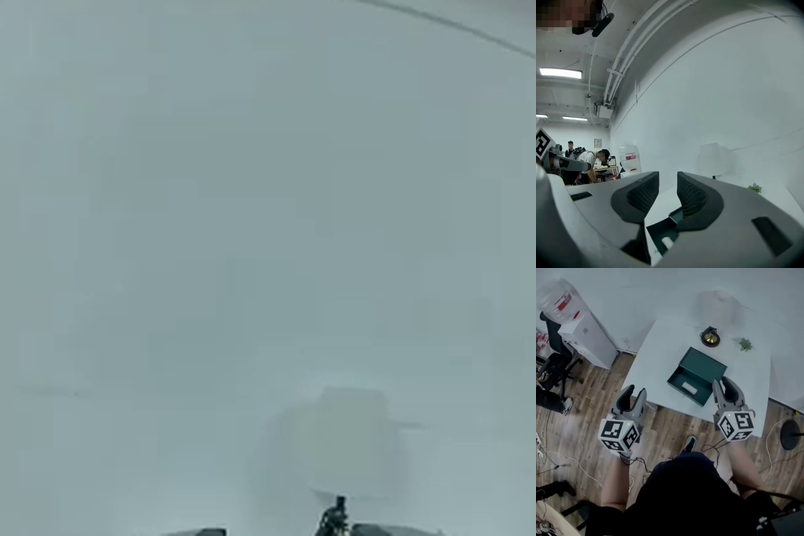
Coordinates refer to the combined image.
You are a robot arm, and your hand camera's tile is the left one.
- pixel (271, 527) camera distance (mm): 635
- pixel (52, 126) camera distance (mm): 852
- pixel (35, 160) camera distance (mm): 828
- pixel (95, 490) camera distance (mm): 648
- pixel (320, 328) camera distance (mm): 740
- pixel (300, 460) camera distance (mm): 672
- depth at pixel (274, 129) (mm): 860
